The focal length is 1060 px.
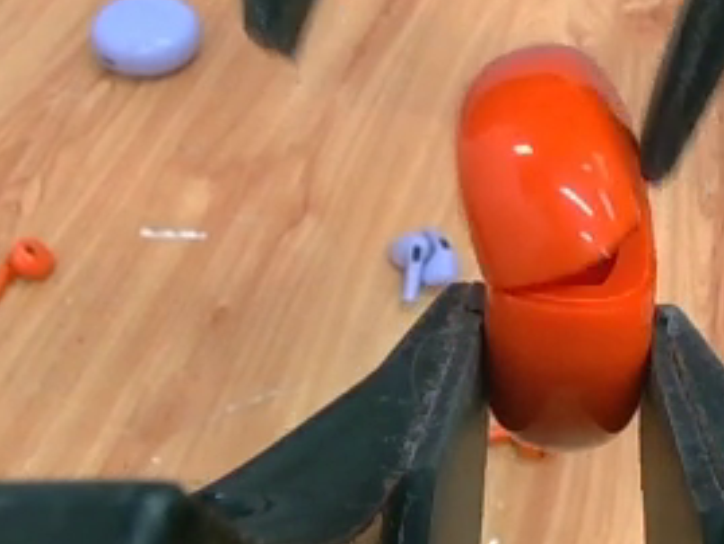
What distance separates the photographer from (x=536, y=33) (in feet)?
1.778

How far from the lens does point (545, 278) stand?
117mm

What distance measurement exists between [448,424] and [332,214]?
366 millimetres

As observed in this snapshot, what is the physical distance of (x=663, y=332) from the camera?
0.123m

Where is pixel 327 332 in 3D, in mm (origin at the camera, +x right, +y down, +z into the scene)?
(-12, 23, 421)

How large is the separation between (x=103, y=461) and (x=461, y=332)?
286 millimetres

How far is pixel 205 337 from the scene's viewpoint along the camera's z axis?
1.381 ft

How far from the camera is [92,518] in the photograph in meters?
0.037

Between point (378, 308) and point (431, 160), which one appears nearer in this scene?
point (378, 308)

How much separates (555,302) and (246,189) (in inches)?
14.32

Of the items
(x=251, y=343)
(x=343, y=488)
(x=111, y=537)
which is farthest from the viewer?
(x=251, y=343)

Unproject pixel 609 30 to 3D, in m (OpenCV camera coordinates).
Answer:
(0.132, -0.129, 0.544)

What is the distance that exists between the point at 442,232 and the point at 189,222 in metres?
0.105

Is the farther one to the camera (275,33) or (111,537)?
(275,33)

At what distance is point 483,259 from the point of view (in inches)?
4.85

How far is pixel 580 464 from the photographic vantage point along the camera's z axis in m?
0.379

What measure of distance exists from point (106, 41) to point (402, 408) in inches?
17.42

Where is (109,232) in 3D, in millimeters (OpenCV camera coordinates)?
(-100, -17, 456)

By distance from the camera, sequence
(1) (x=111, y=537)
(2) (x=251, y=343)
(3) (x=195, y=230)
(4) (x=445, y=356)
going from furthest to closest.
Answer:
(3) (x=195, y=230) > (2) (x=251, y=343) > (4) (x=445, y=356) > (1) (x=111, y=537)

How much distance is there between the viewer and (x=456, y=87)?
0.514 metres

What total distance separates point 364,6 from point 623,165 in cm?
45.3

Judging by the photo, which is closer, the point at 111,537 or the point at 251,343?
the point at 111,537

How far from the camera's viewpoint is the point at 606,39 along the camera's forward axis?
1.767ft
